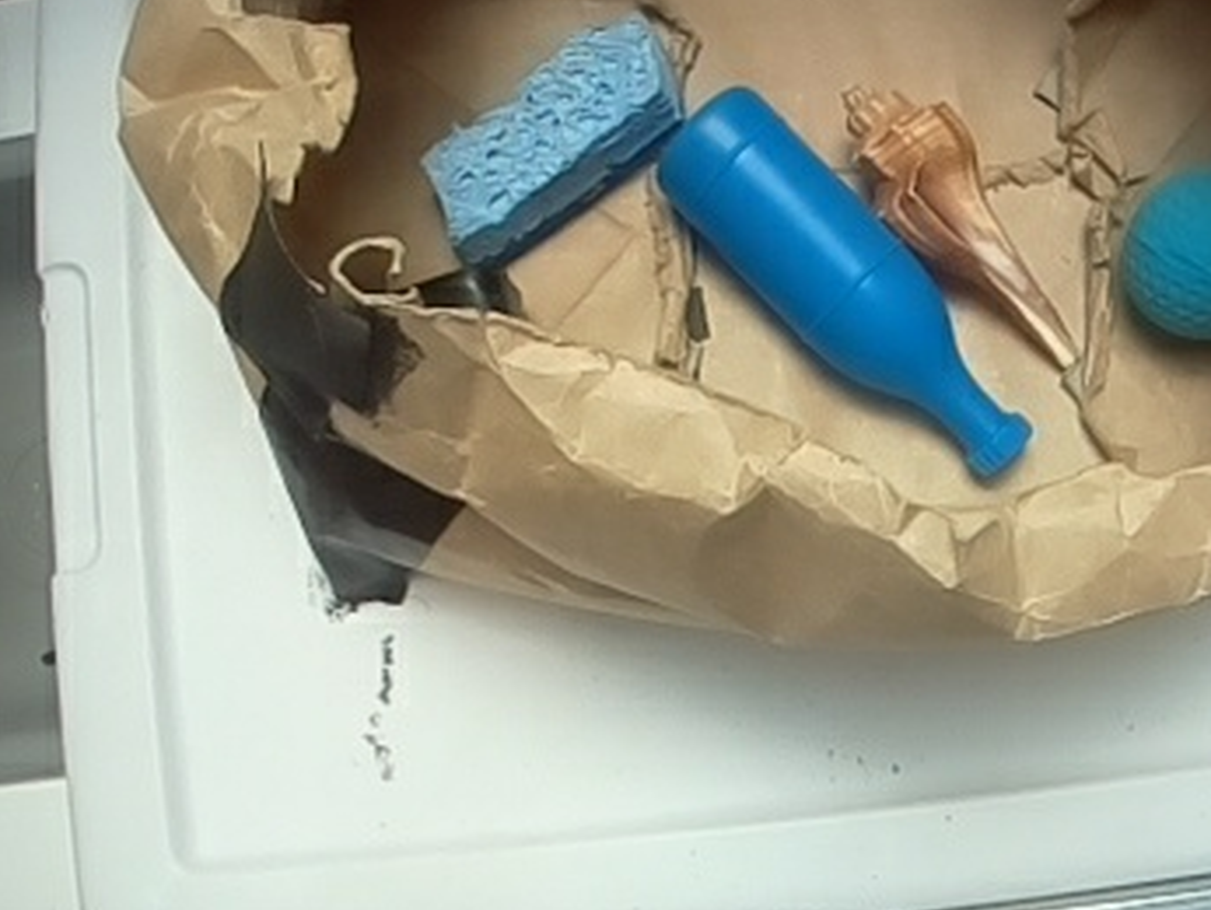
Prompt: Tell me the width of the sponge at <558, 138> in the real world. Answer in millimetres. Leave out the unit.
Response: 31

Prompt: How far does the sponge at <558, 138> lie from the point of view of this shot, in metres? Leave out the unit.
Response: 0.275

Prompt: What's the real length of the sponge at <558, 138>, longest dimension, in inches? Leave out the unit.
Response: 2.7

